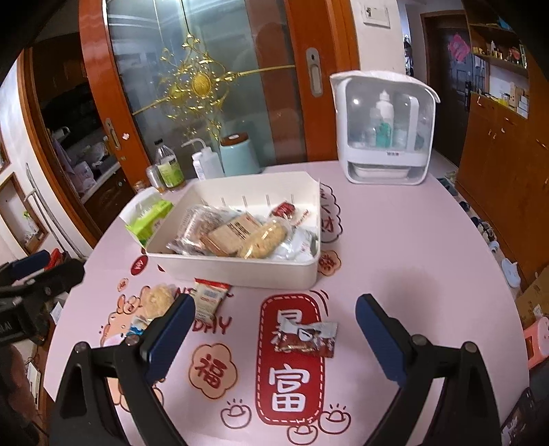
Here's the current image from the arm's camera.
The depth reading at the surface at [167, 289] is 35.4 centimetres.
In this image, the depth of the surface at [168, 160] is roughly 60.8 centimetres.
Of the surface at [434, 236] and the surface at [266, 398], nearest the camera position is the surface at [266, 398].
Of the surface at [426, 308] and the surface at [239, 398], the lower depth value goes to the surface at [239, 398].
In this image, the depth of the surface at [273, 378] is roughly 24.2 centimetres.
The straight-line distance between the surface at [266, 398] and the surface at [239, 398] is 3.8 centimetres.
